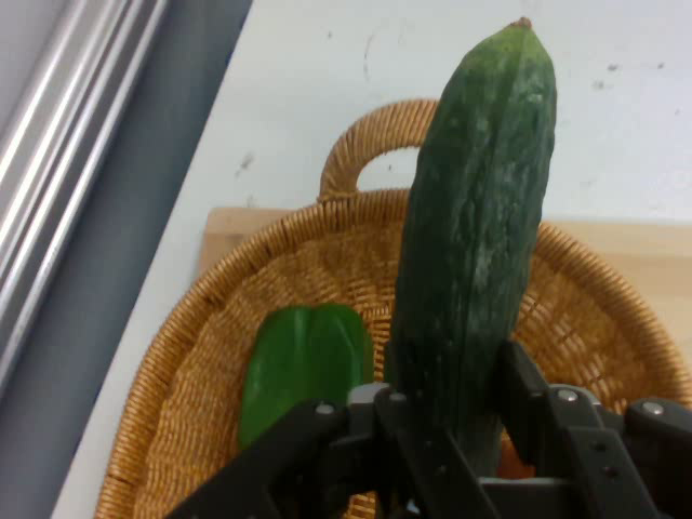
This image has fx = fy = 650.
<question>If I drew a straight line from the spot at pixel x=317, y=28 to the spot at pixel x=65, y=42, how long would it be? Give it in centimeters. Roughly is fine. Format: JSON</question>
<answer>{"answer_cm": 20}</answer>
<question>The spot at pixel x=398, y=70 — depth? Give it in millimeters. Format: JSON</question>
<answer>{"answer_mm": 463}</answer>
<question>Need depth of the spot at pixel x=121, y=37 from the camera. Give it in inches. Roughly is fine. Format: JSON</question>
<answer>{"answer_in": 21}</answer>
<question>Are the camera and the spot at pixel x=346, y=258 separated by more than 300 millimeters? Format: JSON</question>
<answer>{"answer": true}</answer>
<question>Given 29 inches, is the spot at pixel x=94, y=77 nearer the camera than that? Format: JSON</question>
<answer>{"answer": true}</answer>
